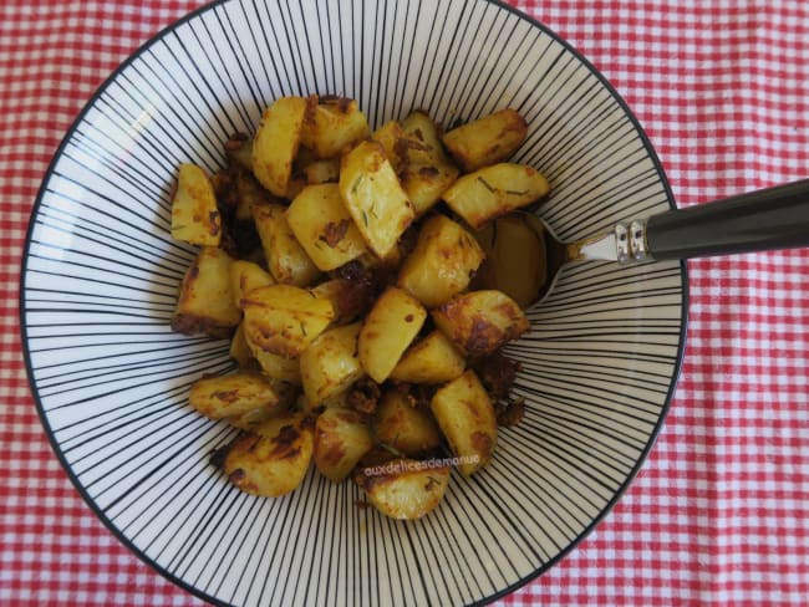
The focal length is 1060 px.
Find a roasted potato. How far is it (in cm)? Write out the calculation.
Pixel: (375, 197)
Endpoints: (359, 144), (391, 250)
Span in the image = sqrt((391 - 359)**2 + (250 - 144)**2) = 111 px
Actual span ~ 3.8 cm
Distance = focal length * actual span / span in the image = 1060 * 3.8 / 111 = 36.3 cm
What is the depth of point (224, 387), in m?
0.37
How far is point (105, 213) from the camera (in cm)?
36.5
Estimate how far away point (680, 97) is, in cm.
43.6
